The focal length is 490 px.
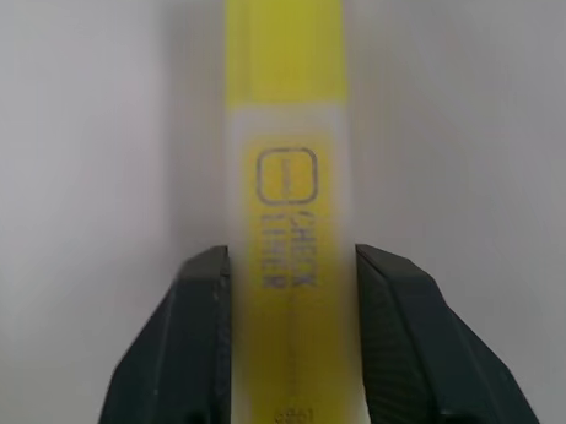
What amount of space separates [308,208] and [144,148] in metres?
0.045

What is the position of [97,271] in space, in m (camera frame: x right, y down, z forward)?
(-0.041, 0.013, 0.105)

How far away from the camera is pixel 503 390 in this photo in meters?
0.063

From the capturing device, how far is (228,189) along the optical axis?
0.088m

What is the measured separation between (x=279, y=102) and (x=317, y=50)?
0.038ft

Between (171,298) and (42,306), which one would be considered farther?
(42,306)

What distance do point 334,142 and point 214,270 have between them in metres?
0.031

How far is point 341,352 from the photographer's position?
8.5 centimetres

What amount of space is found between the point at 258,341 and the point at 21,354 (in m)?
0.057

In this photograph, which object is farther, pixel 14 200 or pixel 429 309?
pixel 14 200

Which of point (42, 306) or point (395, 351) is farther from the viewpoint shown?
point (42, 306)

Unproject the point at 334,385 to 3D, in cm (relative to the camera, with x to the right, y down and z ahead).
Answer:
(0.9, 3.0, 8.4)

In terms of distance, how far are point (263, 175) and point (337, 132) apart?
1.5 cm

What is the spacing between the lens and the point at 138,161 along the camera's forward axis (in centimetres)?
10.9

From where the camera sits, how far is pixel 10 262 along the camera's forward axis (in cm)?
10.3

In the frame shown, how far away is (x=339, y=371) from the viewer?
0.084 metres

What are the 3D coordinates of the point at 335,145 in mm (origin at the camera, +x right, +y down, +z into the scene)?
(9, -12, 88)

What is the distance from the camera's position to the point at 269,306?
8.5cm

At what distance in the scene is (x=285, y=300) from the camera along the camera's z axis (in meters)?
0.085

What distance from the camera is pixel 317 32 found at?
0.090 meters
